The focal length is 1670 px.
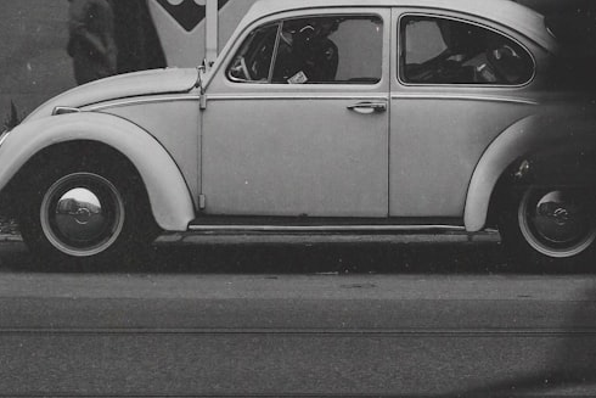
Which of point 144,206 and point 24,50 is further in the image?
point 24,50

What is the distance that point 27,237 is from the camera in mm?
9675

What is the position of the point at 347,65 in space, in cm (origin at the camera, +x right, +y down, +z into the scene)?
(29, -78, 970)

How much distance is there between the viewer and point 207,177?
9.57 meters

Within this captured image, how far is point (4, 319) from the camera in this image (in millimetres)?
7720

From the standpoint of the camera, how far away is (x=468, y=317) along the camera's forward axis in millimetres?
7739

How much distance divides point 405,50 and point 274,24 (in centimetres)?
81

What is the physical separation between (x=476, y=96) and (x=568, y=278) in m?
1.15

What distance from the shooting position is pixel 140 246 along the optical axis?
31.7 feet

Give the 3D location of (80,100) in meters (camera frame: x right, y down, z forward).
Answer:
(-1.27, -0.58, 9.81)

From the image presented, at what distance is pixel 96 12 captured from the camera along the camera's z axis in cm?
1311

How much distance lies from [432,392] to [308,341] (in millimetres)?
1286

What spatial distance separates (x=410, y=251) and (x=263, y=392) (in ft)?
16.2

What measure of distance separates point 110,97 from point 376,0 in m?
1.65

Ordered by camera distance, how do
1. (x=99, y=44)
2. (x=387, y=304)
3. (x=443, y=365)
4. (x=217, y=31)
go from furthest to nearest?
(x=217, y=31) > (x=99, y=44) > (x=387, y=304) > (x=443, y=365)

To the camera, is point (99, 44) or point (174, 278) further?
point (99, 44)

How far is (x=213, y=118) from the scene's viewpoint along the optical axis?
31.4ft

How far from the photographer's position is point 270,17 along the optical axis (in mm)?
9848

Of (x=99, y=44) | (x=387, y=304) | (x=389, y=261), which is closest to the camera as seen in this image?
(x=387, y=304)

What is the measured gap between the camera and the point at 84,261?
9.63 m

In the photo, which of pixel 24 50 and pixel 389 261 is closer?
pixel 389 261

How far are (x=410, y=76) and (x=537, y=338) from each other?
286 cm

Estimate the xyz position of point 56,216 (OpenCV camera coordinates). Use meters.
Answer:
(-1.38, 0.10, 9.65)
